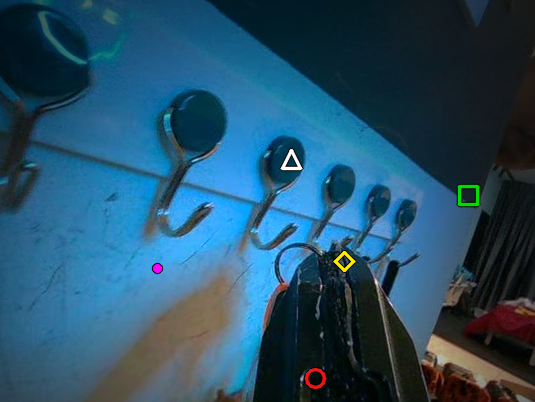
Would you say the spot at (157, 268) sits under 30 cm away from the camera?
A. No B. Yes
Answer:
B.
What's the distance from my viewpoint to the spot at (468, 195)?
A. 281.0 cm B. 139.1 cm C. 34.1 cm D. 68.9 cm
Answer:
C.
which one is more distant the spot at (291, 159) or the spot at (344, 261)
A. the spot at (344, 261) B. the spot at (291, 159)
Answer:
B.
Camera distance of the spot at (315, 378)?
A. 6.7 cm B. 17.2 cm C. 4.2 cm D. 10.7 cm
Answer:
A.
